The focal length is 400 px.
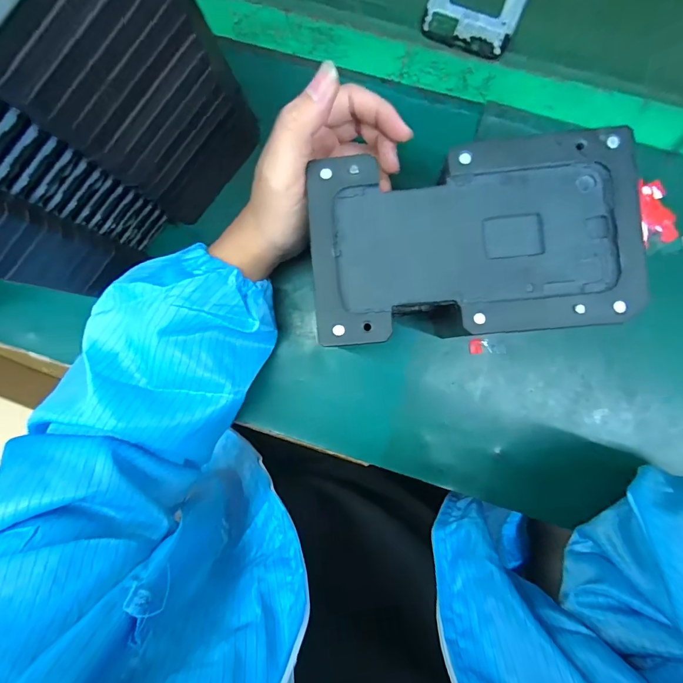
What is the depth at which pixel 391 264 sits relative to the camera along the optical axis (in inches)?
9.41

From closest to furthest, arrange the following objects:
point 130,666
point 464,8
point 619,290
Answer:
point 130,666 < point 619,290 < point 464,8

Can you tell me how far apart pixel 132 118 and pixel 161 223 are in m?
0.121

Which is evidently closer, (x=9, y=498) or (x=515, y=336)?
(x=9, y=498)

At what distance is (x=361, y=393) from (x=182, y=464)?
156 millimetres

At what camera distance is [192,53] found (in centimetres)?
22.3

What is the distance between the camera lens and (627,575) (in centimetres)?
24.6

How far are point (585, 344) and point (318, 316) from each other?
222 millimetres

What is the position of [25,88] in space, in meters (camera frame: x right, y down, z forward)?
(-0.134, -0.107, 0.168)

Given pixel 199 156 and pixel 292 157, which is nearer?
pixel 292 157

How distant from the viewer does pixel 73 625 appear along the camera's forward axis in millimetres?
183

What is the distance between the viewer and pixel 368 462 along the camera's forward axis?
0.328 meters

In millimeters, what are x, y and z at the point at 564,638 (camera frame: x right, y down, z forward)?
(130, 173, 232)

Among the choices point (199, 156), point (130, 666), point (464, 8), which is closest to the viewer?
point (130, 666)

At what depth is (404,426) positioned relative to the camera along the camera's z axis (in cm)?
32.7

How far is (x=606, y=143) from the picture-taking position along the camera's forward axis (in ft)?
0.746

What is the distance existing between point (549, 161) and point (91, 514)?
1.166 ft

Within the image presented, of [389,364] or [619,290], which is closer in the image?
[619,290]

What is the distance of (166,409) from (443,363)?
0.210 meters

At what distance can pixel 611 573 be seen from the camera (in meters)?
0.257

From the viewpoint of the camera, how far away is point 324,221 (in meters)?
0.237

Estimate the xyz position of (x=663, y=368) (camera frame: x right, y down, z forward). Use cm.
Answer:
(25.6, 2.1, 31.6)

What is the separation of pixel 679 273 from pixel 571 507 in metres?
0.203
